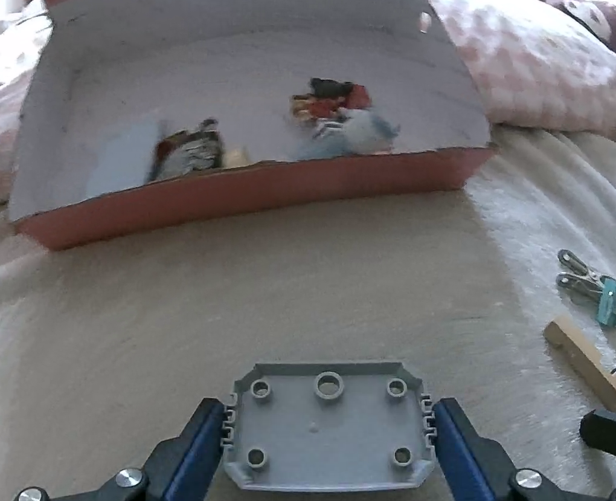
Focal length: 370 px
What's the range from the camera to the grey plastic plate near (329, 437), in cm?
Approximately 10.5 cm
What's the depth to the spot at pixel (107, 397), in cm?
Approximately 13.0 cm
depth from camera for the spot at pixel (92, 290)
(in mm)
Approximately 169 mm
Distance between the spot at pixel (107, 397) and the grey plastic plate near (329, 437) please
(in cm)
Approximately 9.5 cm
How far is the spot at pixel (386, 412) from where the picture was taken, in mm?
Approximately 109 mm
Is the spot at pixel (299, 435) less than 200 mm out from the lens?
Yes
